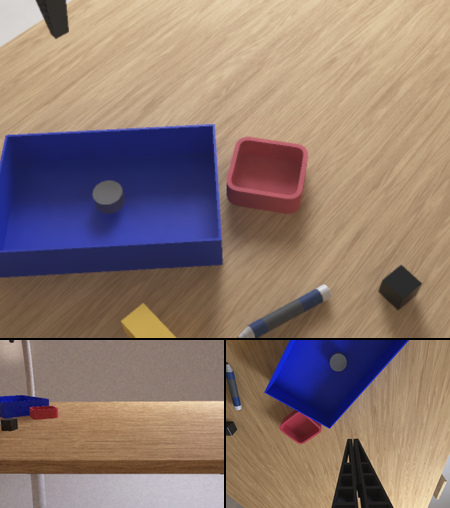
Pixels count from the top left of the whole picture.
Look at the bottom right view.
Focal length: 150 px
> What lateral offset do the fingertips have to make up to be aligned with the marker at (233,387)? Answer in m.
Left 0.296 m.
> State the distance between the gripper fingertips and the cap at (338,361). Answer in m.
0.287 m.
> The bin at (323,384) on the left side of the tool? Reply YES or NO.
YES.
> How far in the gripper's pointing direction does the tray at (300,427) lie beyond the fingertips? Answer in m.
0.309 m.
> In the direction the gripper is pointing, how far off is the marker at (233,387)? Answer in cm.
28.8 cm.
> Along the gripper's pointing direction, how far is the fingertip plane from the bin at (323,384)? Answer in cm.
30.9 cm.
